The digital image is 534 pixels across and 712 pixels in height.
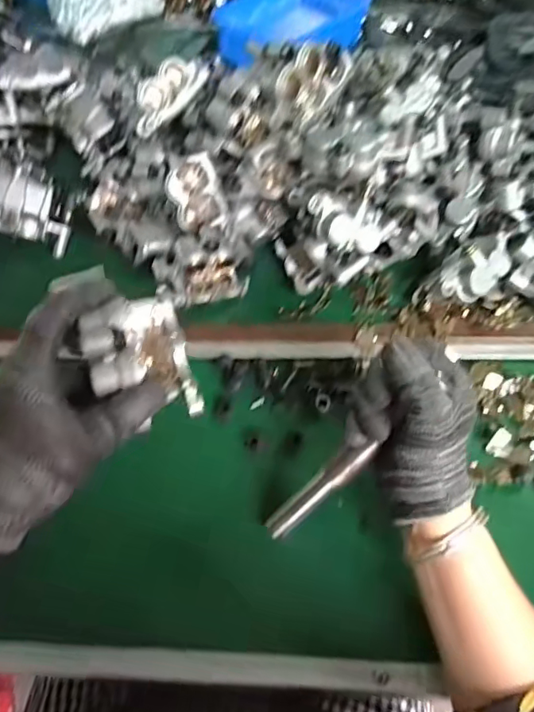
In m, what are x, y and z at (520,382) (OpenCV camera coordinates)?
(0.229, 0.024, 0.459)

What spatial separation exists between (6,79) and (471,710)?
0.754 meters

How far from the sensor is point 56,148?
0.659 m

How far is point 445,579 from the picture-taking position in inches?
12.50

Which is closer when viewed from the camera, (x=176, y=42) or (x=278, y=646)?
(x=278, y=646)

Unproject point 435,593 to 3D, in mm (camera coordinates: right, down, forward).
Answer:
(108, 152, 326)

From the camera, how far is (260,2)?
0.738 m

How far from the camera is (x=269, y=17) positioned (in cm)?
75.4

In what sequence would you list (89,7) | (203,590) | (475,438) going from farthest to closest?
1. (89,7)
2. (203,590)
3. (475,438)

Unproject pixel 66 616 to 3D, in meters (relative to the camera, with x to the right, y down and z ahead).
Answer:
(-0.181, 0.234, 0.457)

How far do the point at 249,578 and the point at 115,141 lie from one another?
1.782 ft

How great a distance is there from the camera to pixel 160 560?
1.610 ft

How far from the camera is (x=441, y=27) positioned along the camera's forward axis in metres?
0.779

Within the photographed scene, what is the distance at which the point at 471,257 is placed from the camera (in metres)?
0.482

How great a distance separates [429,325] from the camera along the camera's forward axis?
0.496 meters

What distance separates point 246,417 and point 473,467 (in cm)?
20.2

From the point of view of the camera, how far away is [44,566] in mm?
460

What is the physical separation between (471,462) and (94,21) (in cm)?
86.7

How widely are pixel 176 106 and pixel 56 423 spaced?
1.270 feet

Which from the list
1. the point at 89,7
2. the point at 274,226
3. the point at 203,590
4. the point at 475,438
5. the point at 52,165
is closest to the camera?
the point at 475,438

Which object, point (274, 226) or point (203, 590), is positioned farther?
point (274, 226)

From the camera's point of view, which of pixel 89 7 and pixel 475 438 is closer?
pixel 475 438

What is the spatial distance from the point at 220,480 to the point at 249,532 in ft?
0.189
